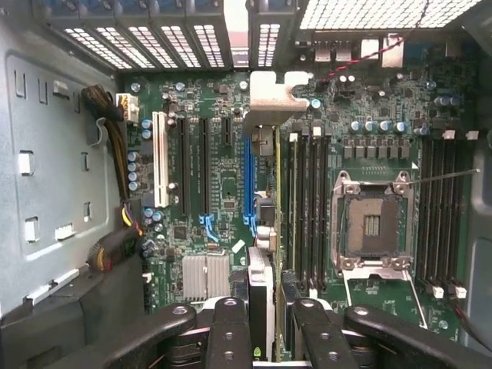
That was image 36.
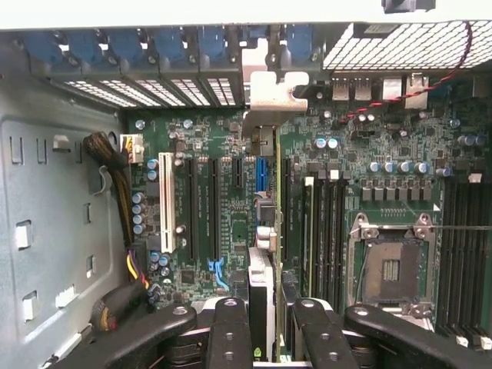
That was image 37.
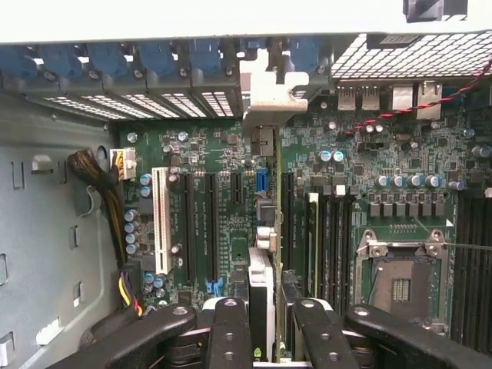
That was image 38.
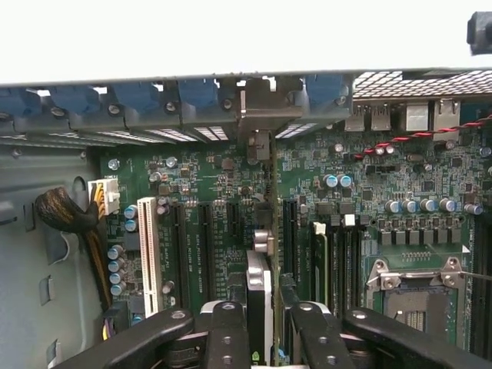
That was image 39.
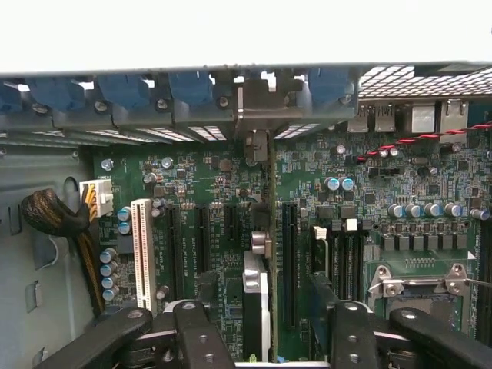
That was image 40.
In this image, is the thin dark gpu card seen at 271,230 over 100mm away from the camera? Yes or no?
yes
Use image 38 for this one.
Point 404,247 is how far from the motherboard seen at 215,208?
About 158mm, straight-line.
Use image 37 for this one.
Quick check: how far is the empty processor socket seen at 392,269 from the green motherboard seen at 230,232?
They're about 148mm apart.
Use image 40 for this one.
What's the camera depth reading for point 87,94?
That's 97mm.
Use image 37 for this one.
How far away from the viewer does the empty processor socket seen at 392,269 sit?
Depth: 268mm.
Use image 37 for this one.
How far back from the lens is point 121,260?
I'd say 262mm.
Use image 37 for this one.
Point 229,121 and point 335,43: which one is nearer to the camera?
Point 335,43, by the look of it.
